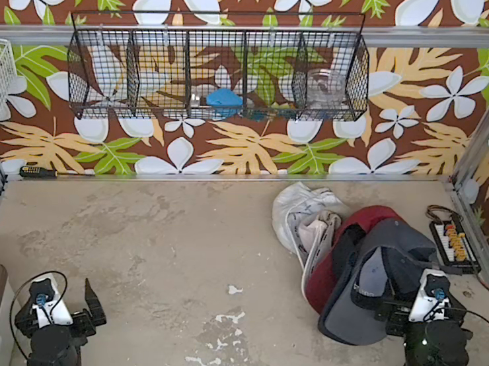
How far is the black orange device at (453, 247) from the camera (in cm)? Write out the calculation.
Physical span ≈ 13.5 cm
Edges: (443, 219), (463, 275)
Apparent span = √((463 - 443)² + (275 - 219)²) = 59 px
Focal length ≈ 480 px
Distance = focal length × physical span / apparent span = 480 × 13.5 / 59 = 109.8 cm
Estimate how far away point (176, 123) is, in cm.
115.1
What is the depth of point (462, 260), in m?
1.067
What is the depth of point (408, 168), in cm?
127.0
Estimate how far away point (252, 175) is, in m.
1.276
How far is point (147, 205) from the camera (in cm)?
118.1
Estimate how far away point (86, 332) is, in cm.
83.4
